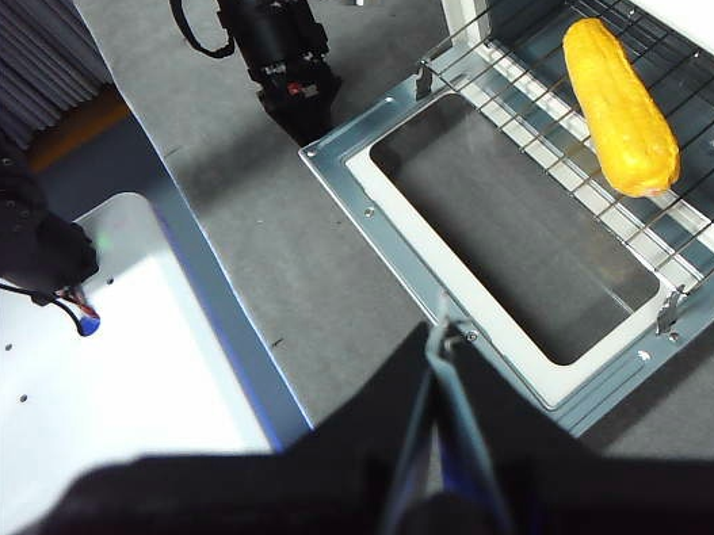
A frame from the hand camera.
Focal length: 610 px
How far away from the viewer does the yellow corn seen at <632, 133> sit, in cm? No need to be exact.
Measured from the camera, the yellow corn seen at <632, 133> is 34 centimeters away.
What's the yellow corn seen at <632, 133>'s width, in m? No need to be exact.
The physical width of the yellow corn seen at <632, 133> comes out to 0.04 meters.
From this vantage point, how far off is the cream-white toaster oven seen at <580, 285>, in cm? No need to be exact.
Seen from the camera, the cream-white toaster oven seen at <580, 285> lies at a depth of 43 centimeters.
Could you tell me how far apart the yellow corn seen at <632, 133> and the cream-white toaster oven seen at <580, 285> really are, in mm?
A straight line from the yellow corn seen at <632, 133> to the cream-white toaster oven seen at <580, 285> would be 133 millimeters long.
